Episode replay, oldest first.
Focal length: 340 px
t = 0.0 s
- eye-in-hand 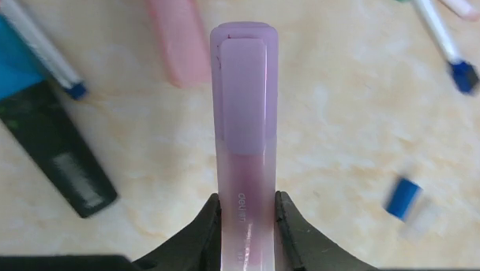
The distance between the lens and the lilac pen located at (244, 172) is 129 mm.
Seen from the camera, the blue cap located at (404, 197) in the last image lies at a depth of 263 mm.
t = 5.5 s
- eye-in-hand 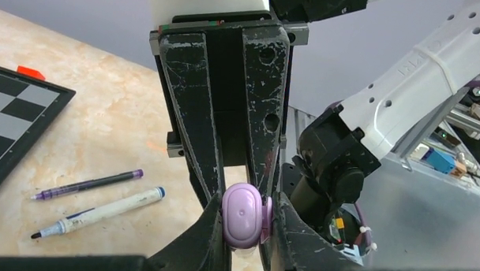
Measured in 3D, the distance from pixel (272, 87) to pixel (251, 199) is 68 mm.
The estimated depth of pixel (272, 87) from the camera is 168 mm.
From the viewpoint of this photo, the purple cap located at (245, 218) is 115 mm away.
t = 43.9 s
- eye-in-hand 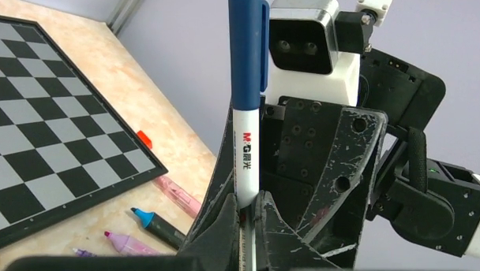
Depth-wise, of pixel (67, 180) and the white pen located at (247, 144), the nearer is the white pen located at (247, 144).
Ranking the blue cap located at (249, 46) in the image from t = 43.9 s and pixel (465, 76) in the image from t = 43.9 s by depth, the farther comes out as pixel (465, 76) in the image from t = 43.9 s.
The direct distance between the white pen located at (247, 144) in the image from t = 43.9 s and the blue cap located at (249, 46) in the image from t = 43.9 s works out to 36 mm.
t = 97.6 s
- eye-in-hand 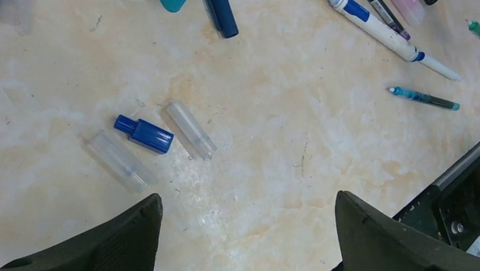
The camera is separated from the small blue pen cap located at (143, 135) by 201 mm.
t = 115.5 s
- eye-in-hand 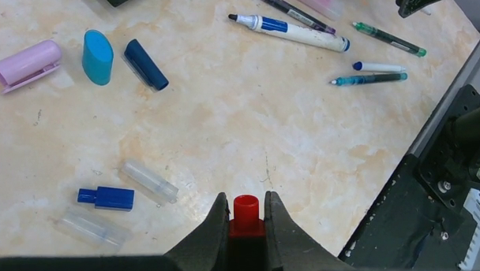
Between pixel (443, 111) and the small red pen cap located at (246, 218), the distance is 403 mm.
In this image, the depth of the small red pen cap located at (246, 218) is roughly 117 mm.
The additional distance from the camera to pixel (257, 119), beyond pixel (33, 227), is 97 mm.
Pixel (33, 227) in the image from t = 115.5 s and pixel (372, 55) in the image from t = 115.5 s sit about 376 mm from each other.
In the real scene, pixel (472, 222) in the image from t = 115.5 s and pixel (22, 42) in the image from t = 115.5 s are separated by 458 mm, point to point.
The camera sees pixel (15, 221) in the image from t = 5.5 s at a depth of 317 mm.
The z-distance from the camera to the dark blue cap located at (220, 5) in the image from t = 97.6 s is 239 mm.
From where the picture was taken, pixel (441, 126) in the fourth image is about 376 mm away.
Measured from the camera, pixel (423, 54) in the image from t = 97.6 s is 351 mm away.
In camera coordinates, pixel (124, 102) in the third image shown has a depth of 598 mm.
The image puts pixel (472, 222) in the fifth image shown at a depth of 366 mm.
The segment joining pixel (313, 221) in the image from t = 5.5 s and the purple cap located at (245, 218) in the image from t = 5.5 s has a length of 340 mm.
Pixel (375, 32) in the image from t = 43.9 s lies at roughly 603 mm from the camera.
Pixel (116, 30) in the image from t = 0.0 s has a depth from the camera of 184 mm.
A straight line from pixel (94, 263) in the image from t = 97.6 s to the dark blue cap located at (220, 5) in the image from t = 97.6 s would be 200 mm long.
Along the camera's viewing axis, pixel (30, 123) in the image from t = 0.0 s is 165 mm out.
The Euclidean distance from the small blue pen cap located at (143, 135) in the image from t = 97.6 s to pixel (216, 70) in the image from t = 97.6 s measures 73 mm.
